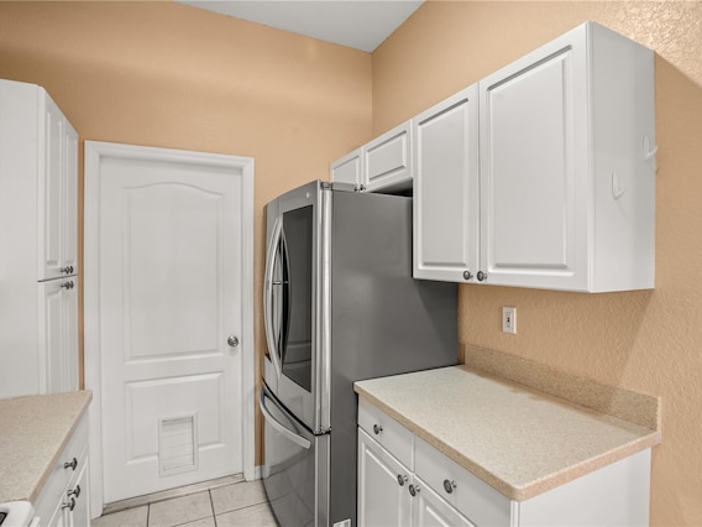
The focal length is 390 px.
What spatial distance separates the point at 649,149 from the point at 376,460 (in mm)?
1503

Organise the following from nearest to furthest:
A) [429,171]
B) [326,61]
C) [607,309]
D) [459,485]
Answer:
[459,485] < [607,309] < [429,171] < [326,61]

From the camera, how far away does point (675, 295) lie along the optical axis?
1.24 m

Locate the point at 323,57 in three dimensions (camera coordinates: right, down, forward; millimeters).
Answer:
(-198, -1468, 2816)

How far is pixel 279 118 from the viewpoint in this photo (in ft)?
8.81

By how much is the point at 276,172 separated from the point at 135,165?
84 centimetres

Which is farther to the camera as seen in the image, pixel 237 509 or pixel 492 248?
pixel 237 509

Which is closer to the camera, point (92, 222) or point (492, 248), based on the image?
point (492, 248)

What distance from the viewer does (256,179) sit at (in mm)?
2619

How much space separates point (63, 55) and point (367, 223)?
1957 mm

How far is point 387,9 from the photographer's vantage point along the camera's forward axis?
247cm

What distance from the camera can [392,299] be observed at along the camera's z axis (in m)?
1.85

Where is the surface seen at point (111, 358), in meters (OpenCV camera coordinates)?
(-1.41, 0.56, 2.33)

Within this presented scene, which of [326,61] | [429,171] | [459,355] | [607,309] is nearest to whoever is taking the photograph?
[607,309]

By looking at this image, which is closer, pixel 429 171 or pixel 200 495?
pixel 429 171

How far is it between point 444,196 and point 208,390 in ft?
6.26

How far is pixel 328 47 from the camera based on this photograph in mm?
2832

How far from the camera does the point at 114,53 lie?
2275 millimetres

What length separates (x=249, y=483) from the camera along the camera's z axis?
2543 millimetres

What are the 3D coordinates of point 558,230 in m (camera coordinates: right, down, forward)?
(0.64, -0.10, 1.23)

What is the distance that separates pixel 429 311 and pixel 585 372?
0.71 meters

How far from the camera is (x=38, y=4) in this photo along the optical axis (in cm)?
213

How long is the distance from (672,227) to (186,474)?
2796mm
